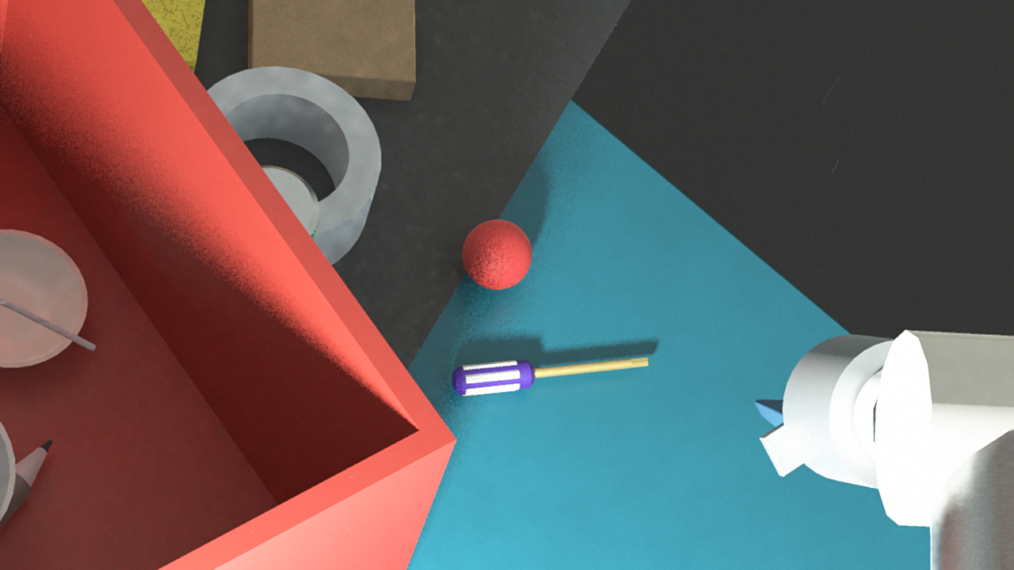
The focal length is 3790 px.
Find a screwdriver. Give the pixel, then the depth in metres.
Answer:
[524,374], 2.134 metres

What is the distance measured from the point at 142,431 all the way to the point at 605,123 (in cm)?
111.6

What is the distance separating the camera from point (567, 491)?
83.50 inches

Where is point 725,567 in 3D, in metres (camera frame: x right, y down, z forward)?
(0.122, 0.158, 2.116)

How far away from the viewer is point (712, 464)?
2147mm

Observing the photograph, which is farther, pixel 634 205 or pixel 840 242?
pixel 840 242

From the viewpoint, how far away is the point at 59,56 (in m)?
2.059

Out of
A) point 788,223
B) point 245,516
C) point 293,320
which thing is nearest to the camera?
point 293,320

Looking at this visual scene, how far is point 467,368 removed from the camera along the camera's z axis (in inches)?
83.82

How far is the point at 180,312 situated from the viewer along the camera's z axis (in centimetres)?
207.5

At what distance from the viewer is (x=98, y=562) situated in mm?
2041

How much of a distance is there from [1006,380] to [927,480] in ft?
0.196

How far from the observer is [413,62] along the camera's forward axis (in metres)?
2.216

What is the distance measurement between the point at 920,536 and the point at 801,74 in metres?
1.104

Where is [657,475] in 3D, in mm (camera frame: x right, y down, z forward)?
(85, 107, 2137)

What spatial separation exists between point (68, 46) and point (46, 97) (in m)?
0.070

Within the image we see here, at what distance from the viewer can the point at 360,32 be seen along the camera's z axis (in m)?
2.219

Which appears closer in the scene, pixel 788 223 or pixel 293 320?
pixel 293 320
